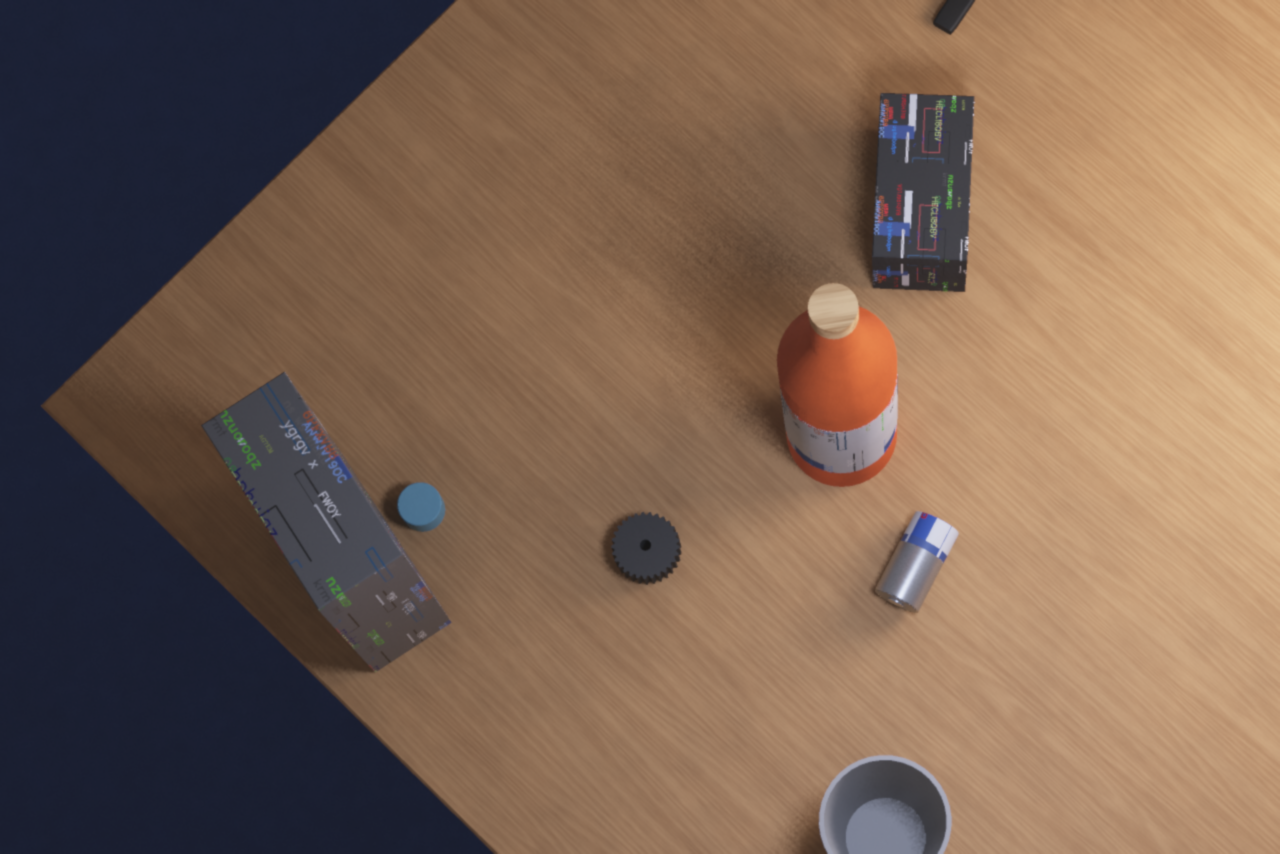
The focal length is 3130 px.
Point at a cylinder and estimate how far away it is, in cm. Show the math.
Position in the image: (421, 507)
Opposite edges: (404, 489), (438, 524)
Size in pixels = sqrt((438 - 404)^2 + (524 - 489)^2) = 49 px
Actual size ≈ 3.4 cm
Depth = focal length * actual size / size in pixels = 3130 * 3.4 / 49 = 217.2 cm
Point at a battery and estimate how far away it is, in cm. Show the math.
Position in the image: (916, 562)
Opposite edges: (894, 604), (938, 519)
Size in pixels = sqrt((938 - 894)^2 + (604 - 519)^2) = 96 px
Actual size ≈ 6.4 cm
Depth = focal length * actual size / size in pixels = 3130 * 6.4 / 96 = 208.7 cm
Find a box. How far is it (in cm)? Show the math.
Position in the image: (325, 523)
Opposite edges: (282, 552), (369, 496)
Size in pixels = sqrt((369 - 282)^2 + (552 - 496)^2) = 103 px
Actual size ≈ 6.4 cm
Depth = focal length * actual size / size in pixels = 3130 * 6.4 / 103 = 194.5 cm
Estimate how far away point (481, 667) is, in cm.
213.8
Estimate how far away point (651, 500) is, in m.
2.158
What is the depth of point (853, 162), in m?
2.208
